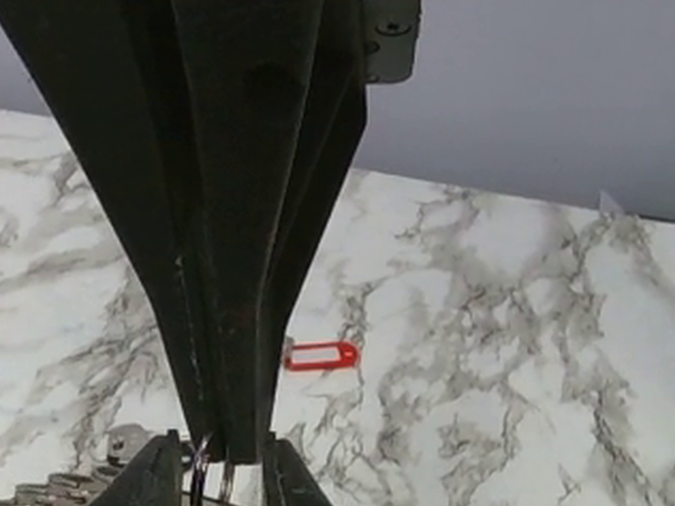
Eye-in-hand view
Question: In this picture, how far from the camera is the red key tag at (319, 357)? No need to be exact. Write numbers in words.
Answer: Fifty-two centimetres

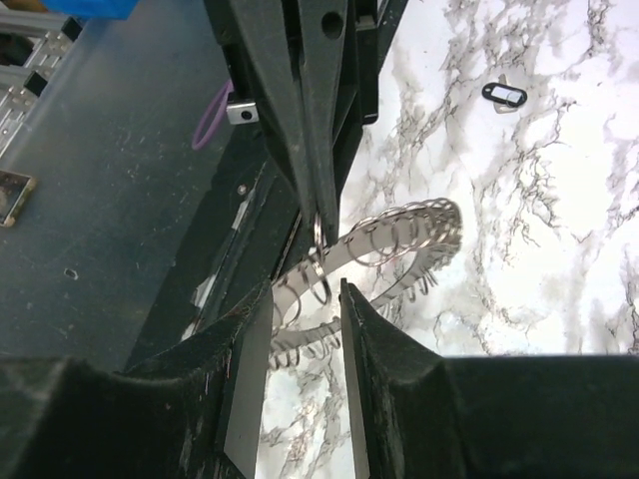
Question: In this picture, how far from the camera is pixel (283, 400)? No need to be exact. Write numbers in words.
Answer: Thirty-eight centimetres

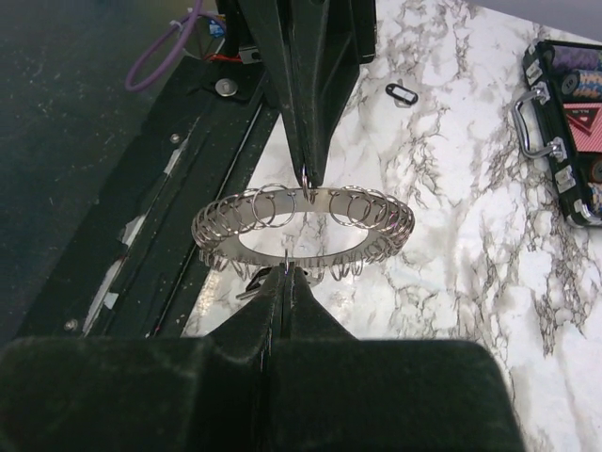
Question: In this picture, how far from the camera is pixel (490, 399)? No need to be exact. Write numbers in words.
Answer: Three centimetres

